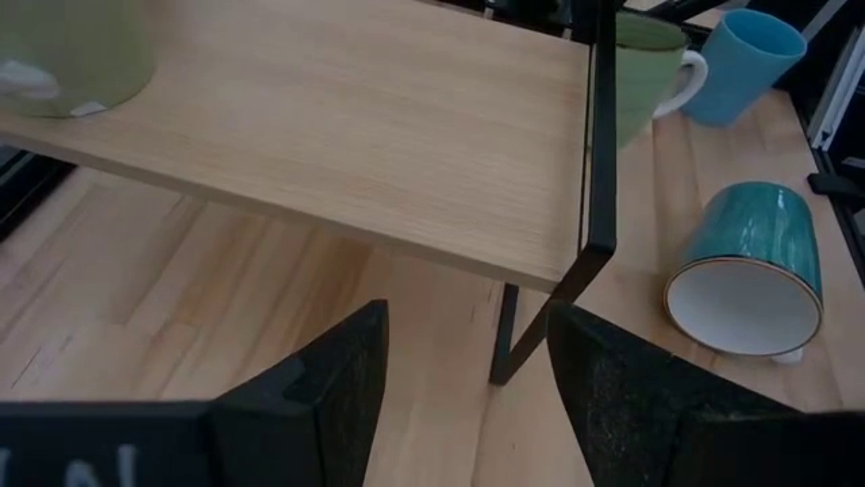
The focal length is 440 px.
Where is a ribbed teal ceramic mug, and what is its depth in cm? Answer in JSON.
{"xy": [744, 292], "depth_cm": 31.3}
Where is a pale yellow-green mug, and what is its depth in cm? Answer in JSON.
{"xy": [76, 54], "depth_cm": 18.8}
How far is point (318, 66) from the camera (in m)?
0.254
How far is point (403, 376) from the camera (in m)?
0.310
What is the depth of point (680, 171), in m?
0.466
